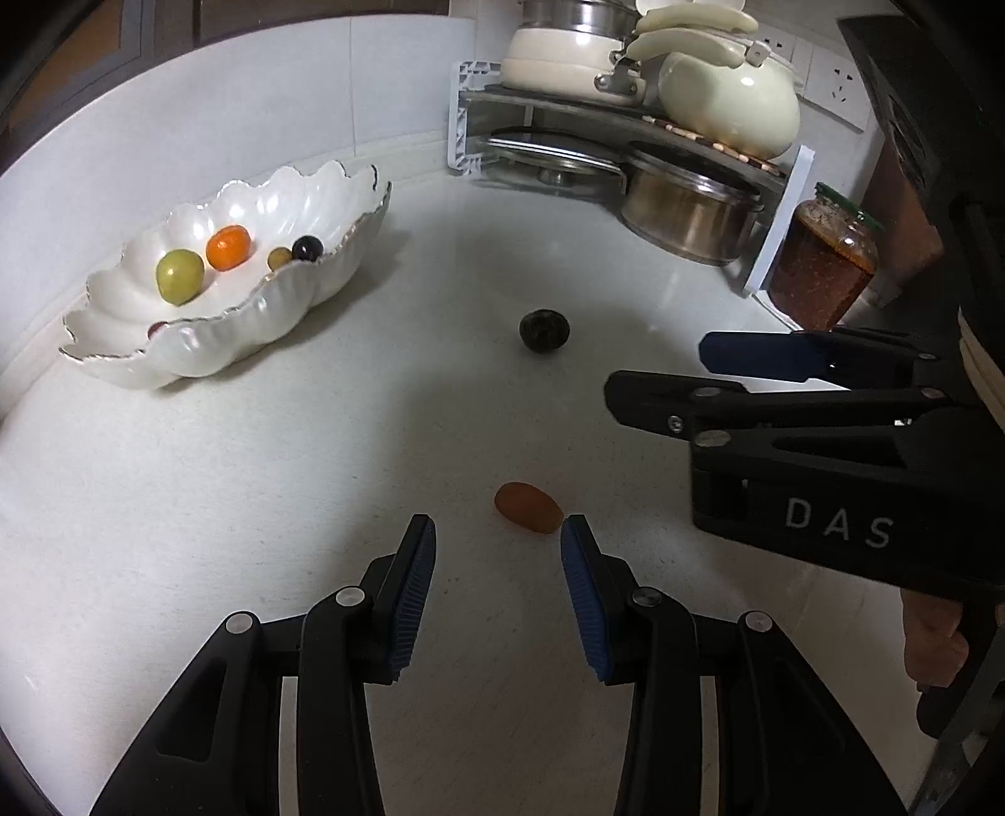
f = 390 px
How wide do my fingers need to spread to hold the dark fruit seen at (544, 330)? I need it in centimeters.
3.0 centimeters
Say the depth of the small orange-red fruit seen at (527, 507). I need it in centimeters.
15.6 centimeters
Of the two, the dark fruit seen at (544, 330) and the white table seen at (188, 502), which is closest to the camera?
The white table
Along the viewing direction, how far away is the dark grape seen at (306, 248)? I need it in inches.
9.8 inches
